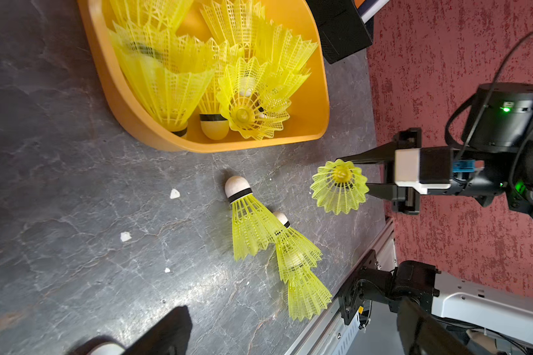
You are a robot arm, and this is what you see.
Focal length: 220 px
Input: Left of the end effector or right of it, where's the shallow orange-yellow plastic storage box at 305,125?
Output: right
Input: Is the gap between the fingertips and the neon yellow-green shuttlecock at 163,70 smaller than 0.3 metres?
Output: yes
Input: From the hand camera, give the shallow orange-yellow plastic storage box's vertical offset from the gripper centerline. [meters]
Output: up: 0.027 metres
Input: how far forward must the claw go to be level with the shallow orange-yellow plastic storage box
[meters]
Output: ~0.256 metres
